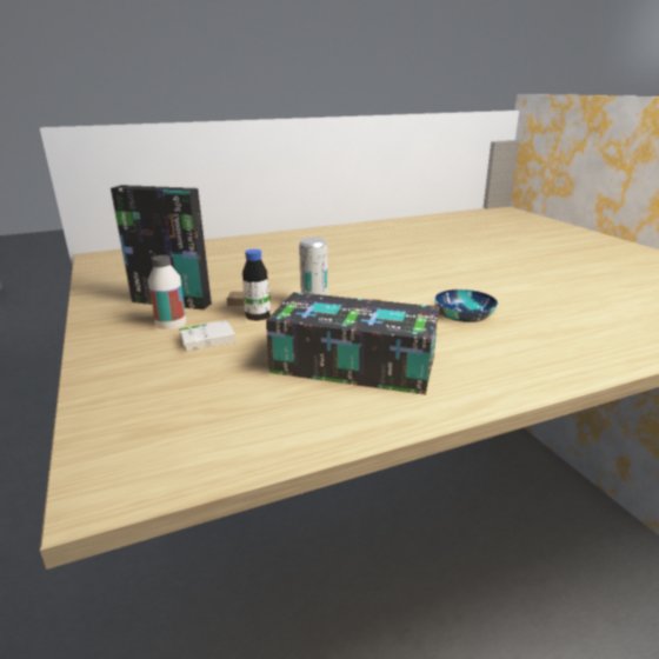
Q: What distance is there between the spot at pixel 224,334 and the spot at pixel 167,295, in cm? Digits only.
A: 13
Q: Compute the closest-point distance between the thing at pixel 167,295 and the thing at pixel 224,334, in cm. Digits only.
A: 4
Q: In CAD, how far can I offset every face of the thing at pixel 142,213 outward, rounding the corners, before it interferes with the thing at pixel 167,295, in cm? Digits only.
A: 4
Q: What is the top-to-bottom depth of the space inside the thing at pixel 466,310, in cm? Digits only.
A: 2
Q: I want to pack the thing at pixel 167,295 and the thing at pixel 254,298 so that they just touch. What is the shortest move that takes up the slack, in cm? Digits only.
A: 11
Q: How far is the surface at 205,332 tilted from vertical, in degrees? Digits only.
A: 89
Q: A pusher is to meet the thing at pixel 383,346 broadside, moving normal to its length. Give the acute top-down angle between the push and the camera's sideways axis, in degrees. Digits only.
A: 74
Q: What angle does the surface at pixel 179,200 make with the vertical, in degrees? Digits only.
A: 0
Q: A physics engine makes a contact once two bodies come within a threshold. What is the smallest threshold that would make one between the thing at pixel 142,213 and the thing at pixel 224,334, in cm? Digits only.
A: 10
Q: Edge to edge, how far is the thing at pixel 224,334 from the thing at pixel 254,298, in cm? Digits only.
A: 5
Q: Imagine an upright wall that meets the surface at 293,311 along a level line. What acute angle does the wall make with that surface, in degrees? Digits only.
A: 90
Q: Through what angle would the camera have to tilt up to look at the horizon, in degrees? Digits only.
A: 26
